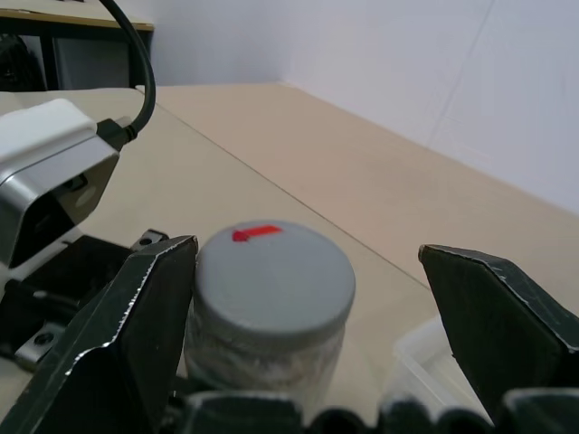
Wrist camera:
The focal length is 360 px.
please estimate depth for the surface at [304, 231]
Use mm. 113 millimeters.
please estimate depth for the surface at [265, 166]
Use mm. 482 millimeters.
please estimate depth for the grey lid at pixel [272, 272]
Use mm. 93 millimeters.
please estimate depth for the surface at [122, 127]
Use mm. 153 millimeters.
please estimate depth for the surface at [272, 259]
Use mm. 98 millimeters.
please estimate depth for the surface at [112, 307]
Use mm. 62 millimeters.
